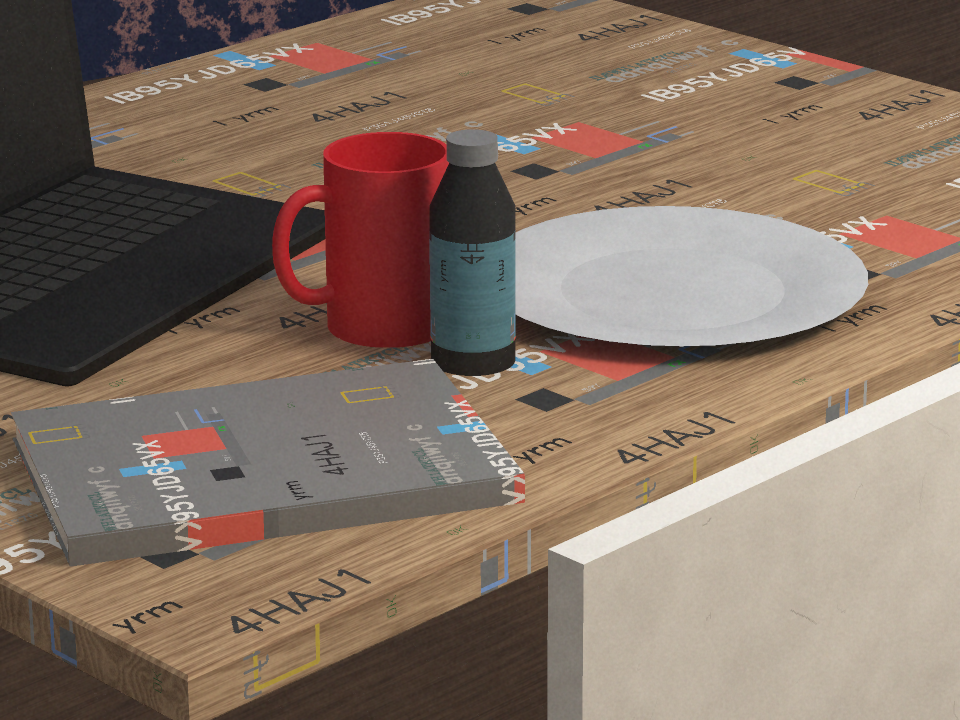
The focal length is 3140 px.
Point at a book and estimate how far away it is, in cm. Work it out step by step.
Position in the image: (261, 461)
Edge pixels: (36, 490), (490, 431)
Size in pixels = √((490 - 36)² + (490 - 431)²) = 458 px
Actual size ≈ 25.1 cm
Distance = focal length · actual size / size in pixels = 3140 · 25.1 / 458 = 172.1 cm
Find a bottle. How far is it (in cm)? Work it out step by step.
Position in the image: (472, 260)
Edge pixels: (472, 129), (472, 375)
Size in pixels = 375 - 129 = 246 px
Actual size ≈ 14.5 cm
Distance = focal length · actual size / size in pixels = 3140 · 14.5 / 246 = 185.1 cm
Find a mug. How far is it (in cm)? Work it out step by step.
Position in the image: (371, 237)
Edge pixels: (346, 341), (367, 133)
Size in pixels = √((367 - 346)² + (341 - 133)²) = 209 px
Actual size ≈ 12.9 cm
Distance = focal length · actual size / size in pixels = 3140 · 12.9 / 209 = 193.8 cm
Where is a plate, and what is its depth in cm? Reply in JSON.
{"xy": [682, 276], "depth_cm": 199.4}
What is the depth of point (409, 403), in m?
1.776
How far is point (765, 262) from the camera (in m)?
2.012
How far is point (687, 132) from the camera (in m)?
2.271
